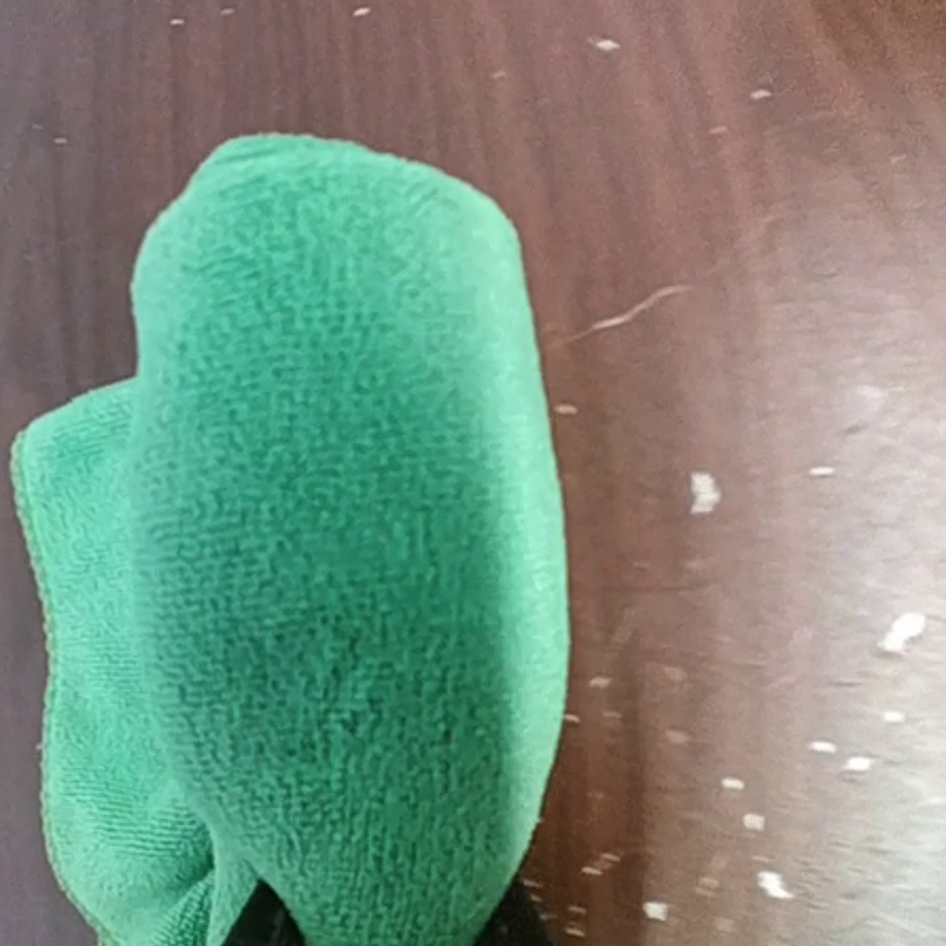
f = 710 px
<question>the green towel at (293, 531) less than 34 mm from the end effector fingertips
(A) Yes (B) No</question>
<answer>B</answer>
